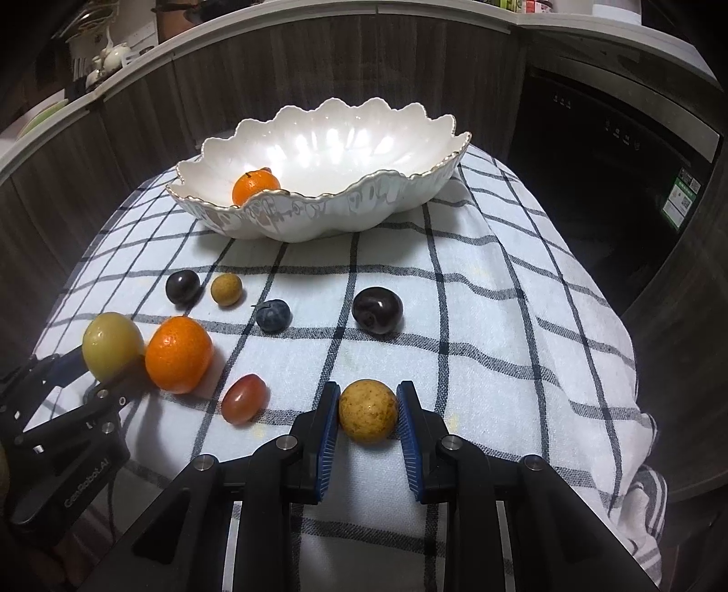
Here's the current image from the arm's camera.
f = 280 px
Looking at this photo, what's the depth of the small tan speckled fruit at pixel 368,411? Approx. 0.101 m.
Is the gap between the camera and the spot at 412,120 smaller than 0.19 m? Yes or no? No.
